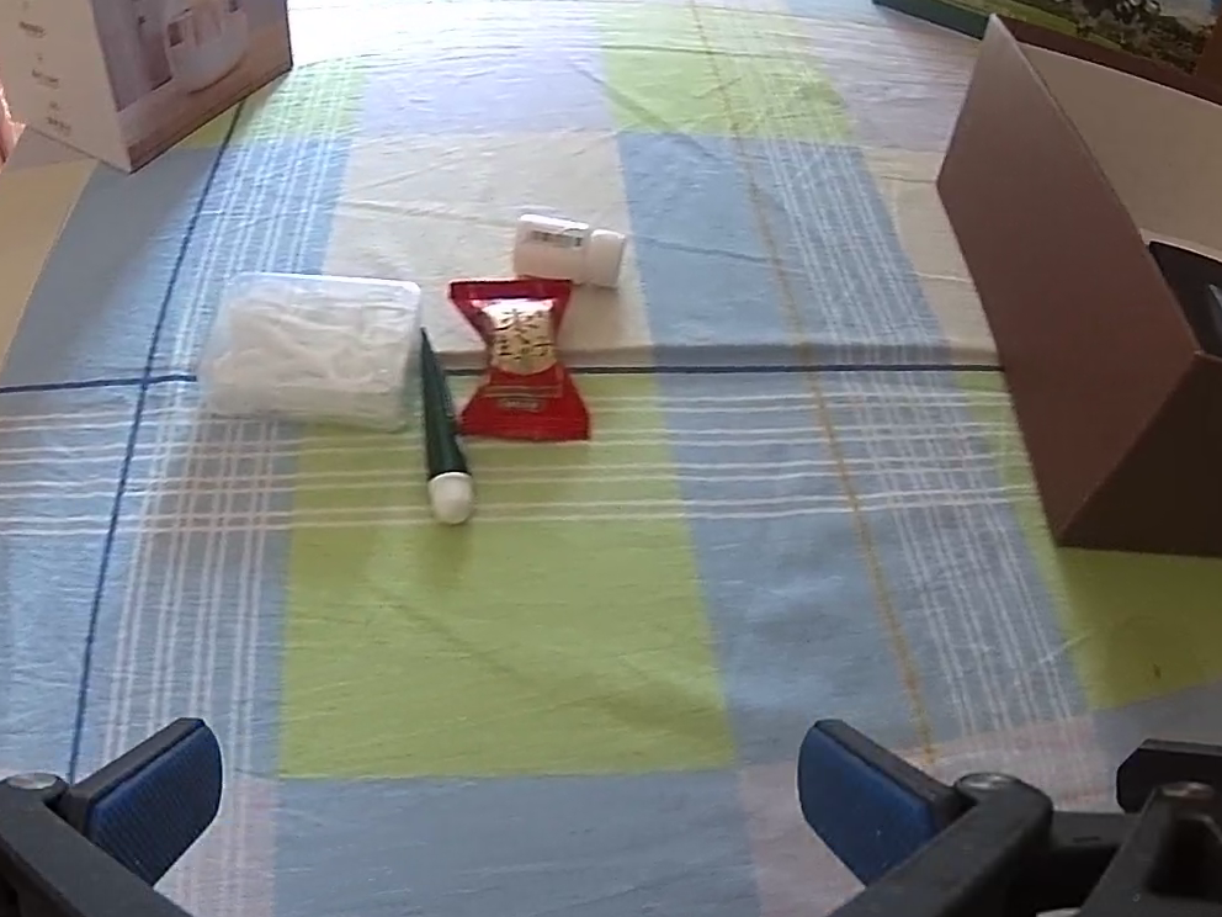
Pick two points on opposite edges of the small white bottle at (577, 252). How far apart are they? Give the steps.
Real size ≈ 4.7 cm
Edge pixels: (514, 243), (623, 260)
Size in the image = √((623 − 514)² + (260 − 243)²) = 110 px
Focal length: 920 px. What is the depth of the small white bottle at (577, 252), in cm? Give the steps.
Distance = focal length × real size ÷ size in the image = 920 × 4.7 ÷ 110 = 39.3 cm
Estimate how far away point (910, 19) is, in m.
0.59
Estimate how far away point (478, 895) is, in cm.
25.5
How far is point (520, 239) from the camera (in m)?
0.38
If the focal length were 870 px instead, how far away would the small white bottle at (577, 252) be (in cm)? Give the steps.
Distance = focal length × real size ÷ size in the image = 870 × 4.7 ÷ 110 = 37.2 cm
